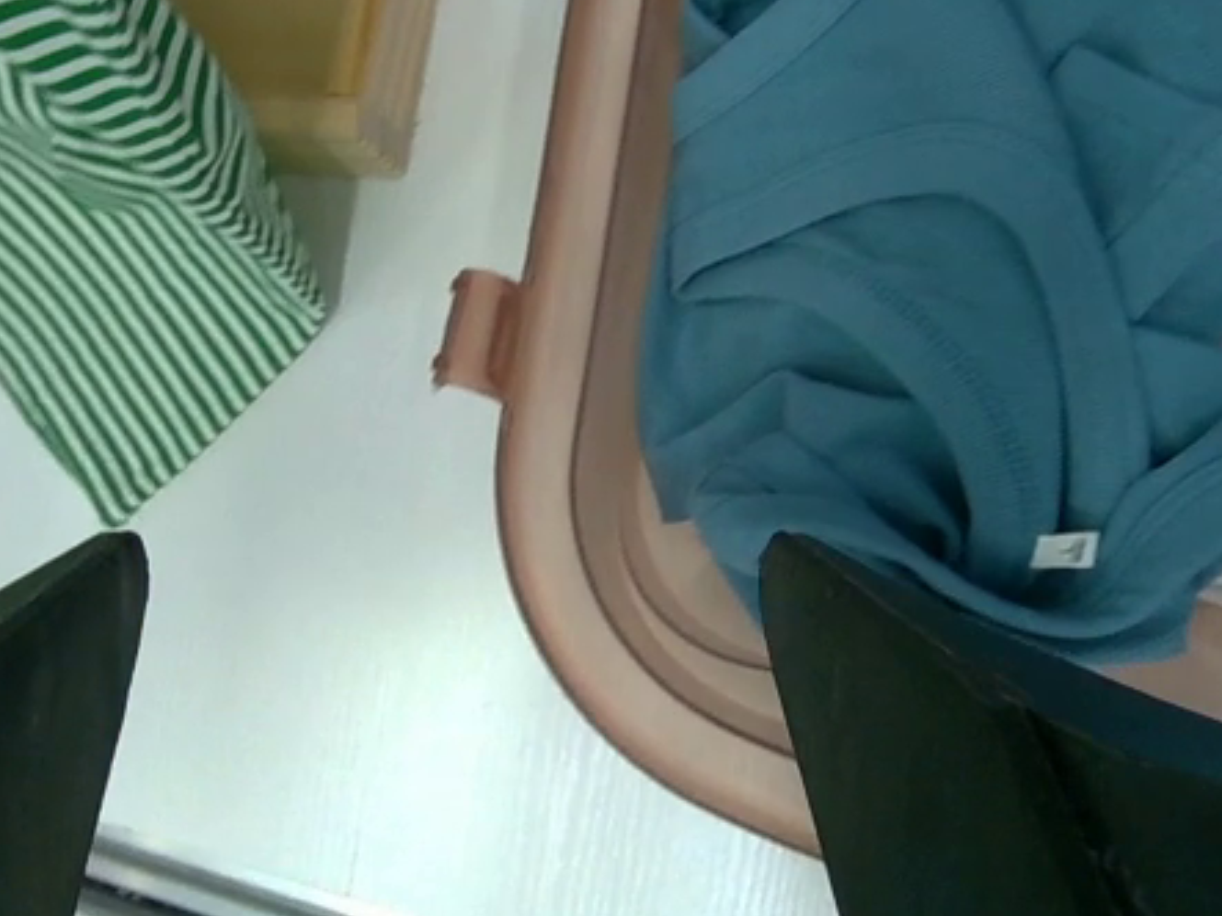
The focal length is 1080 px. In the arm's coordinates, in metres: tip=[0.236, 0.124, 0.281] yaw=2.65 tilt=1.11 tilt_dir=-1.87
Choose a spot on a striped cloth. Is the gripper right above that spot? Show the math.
Striped cloth: at (136, 293)
Where the gripper would land: (713, 602)
Error right in the image ≈ -0.252 m
Error up in the image ≈ 0.145 m
Image right, in the arm's axes = (cos(yaw), sin(yaw)) = (cos(2.65), sin(2.65)) = (-0.882, 0.472)
Image up, in the arm's axes = (-sin(yaw), cos(yaw)) = (-0.472, -0.882)
Move = error right · image right + error up · image up = -0.252 · (-0.882, 0.472) + 0.145 · (-0.472, -0.882) = (0.154, -0.247) m
New position = tip + move = (0.236, 0.124) + (0.154, -0.247) = (0.390, -0.123) m
Distance to move = √(0.154² + (-0.247)²) = 0.291 m
Lined up (within 0.02 m)? 0.291 ≥ 0.02, so no
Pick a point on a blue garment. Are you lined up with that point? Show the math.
Blue garment: at (999, 161)
Where the gripper would land: (713, 602)
Error right in the image ≈ 0.092 m
Error up in the image ≈ 0.106 m
Image right, in the arm's axes = (cos(yaw), sin(yaw)) = (cos(2.65), sin(2.65)) = (-0.882, 0.472)
Image up, in the arm's axes = (-sin(yaw), cos(yaw)) = (-0.472, -0.882)
Move = error right · image right + error up · image up = 0.092 · (-0.882, 0.472) + 0.106 · (-0.472, -0.882) = (-0.131, -0.050) m
New position = tip + move = (0.236, 0.124) + (-0.131, -0.050) = (0.105, 0.074) m
Distance to move = √((-0.131)² + (-0.050)²) = 0.140 m
Lined up (within 0.02 m)? 0.140 ≥ 0.02, so no
